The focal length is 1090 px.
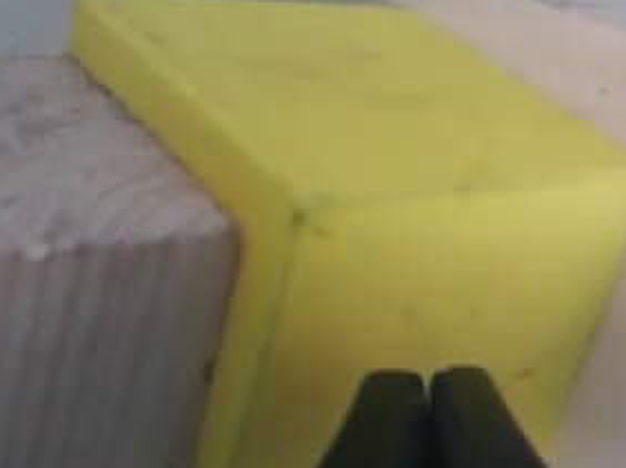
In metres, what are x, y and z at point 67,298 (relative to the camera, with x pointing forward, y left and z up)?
(0.103, 0.022, -0.006)

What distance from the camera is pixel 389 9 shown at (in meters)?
0.179

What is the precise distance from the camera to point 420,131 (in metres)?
0.131

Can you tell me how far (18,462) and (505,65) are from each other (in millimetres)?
94

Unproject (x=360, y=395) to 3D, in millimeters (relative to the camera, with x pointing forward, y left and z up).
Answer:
(110, -5, -16)

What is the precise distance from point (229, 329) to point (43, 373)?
0.019 m

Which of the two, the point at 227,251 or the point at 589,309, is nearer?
the point at 227,251

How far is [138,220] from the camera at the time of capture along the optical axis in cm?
10.9

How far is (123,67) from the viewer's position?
0.445 feet

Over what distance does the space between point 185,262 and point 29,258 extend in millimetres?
15

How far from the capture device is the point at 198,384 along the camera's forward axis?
0.380 ft

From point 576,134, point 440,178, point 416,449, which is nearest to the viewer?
point 416,449

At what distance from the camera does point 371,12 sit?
17.4 cm

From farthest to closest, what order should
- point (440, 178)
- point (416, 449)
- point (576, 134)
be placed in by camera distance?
point (576, 134) → point (440, 178) → point (416, 449)

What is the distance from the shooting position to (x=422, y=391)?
0.112 metres

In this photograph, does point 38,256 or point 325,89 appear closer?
point 38,256

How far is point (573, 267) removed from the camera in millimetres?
138

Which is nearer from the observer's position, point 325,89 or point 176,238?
point 176,238

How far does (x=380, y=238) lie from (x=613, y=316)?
0.051m

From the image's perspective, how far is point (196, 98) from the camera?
0.405 ft

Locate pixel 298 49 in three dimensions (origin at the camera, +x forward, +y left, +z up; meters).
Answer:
(0.148, 0.002, 0.025)

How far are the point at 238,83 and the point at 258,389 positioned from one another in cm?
3.8
